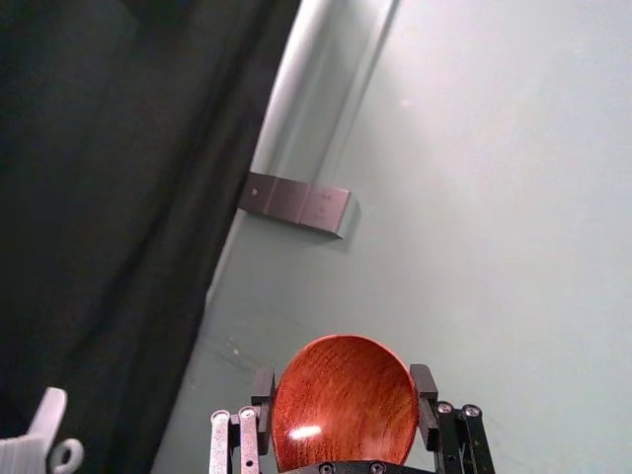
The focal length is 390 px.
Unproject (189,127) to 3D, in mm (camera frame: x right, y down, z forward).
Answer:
(-259, -226, 795)

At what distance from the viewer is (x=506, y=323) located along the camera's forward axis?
22.97 inches

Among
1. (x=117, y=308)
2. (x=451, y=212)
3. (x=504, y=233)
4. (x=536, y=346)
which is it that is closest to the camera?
(x=536, y=346)

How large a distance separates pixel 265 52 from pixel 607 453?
0.925 meters

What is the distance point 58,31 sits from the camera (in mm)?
632

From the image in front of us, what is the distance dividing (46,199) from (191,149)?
27.6 cm

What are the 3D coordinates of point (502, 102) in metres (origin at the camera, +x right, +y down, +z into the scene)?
(0.320, -0.232, 0.661)

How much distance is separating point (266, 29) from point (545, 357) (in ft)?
2.739

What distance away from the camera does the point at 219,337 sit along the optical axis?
0.838 m

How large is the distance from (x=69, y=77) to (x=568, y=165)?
822mm

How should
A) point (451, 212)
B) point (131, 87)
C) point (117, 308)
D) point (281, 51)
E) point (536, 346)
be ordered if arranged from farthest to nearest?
point (281, 51)
point (117, 308)
point (131, 87)
point (451, 212)
point (536, 346)

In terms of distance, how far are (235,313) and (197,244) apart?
0.170m

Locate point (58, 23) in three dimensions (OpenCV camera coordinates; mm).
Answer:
(-420, -352, 631)

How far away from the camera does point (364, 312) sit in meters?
0.694

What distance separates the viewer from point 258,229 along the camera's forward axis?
0.857 meters

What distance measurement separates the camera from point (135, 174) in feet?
2.452

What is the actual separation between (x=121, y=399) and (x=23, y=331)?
235mm

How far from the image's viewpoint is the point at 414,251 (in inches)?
26.67

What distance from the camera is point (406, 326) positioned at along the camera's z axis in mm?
654

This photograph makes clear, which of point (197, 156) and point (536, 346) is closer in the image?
point (536, 346)

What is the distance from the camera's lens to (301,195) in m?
0.771

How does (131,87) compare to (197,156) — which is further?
(197,156)

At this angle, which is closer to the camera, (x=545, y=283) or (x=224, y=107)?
(x=545, y=283)
